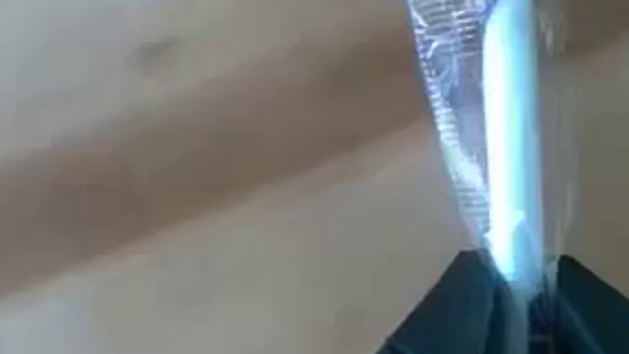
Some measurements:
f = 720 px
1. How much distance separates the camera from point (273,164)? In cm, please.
About 11.2 centimetres.
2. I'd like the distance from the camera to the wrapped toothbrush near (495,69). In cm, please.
Roughly 10.0 centimetres from the viewpoint.
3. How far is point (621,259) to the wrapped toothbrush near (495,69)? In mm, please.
Approximately 38 millimetres.
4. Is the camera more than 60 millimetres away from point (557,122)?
Yes
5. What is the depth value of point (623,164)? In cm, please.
Looks like 10.6 centimetres.
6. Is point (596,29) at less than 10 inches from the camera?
Yes
